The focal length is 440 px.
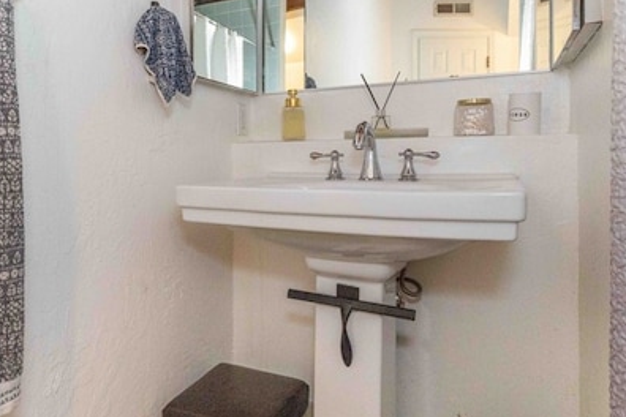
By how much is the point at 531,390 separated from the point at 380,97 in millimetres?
867

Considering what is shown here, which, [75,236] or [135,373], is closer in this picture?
[75,236]

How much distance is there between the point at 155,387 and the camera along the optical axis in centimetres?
104

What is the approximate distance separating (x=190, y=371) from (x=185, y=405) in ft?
0.60

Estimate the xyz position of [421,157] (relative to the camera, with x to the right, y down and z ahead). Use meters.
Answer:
(0.27, -0.13, 1.21)

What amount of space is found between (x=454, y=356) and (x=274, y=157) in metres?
0.75

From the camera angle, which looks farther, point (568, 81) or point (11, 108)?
point (568, 81)

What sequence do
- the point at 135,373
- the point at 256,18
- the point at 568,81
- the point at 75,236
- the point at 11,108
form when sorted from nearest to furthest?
the point at 11,108 → the point at 75,236 → the point at 135,373 → the point at 568,81 → the point at 256,18

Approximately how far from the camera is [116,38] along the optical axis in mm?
934

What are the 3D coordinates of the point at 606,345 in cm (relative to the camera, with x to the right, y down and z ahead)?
(52, 25, 85)

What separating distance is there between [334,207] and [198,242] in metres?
0.58

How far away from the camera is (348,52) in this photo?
53.5 inches

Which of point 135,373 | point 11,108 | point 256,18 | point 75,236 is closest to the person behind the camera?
point 11,108

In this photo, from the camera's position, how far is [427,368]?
4.04 ft

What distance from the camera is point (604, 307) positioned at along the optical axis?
2.79ft

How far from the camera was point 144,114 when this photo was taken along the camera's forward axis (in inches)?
40.1

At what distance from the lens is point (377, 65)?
1.32 metres

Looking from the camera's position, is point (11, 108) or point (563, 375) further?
point (563, 375)

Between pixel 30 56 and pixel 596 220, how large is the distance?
110cm

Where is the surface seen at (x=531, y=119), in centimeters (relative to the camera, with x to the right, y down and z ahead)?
(51, -21, 114)

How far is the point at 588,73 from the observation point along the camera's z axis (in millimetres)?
975

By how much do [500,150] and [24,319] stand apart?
1.09 m

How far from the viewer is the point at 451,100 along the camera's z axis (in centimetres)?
127
